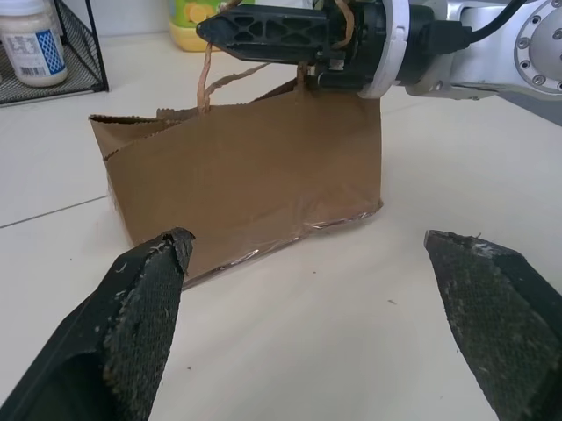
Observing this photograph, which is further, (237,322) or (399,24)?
(237,322)

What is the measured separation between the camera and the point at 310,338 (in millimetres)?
235

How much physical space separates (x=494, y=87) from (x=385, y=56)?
79 mm

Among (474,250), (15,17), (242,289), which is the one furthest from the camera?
(15,17)

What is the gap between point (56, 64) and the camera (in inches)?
16.71

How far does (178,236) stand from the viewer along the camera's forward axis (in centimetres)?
9.4

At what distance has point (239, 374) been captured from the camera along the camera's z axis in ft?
0.697

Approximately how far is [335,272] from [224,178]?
0.118m

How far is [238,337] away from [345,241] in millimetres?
123

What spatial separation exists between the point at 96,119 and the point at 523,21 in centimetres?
24.2

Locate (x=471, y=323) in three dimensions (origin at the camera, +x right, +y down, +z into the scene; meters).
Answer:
(0.044, 0.026, 0.079)

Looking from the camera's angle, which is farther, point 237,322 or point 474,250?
point 237,322

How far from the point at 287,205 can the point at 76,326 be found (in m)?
0.210

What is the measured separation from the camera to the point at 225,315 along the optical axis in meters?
0.240

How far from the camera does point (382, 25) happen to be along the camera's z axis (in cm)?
17.8

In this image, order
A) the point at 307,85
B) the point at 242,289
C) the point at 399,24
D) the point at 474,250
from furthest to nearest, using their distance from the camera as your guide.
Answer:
the point at 242,289 > the point at 307,85 > the point at 399,24 > the point at 474,250

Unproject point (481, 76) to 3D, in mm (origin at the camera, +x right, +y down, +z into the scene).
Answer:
(118, -80, 202)

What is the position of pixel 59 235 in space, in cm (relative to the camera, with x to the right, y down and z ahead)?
(-17.8, 1.9, 27.6)

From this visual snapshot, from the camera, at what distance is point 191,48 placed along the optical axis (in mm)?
562

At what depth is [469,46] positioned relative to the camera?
0.196 m

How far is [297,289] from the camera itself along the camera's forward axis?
0.261 meters

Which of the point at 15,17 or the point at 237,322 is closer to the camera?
the point at 237,322

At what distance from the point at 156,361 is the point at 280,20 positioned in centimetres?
16.9
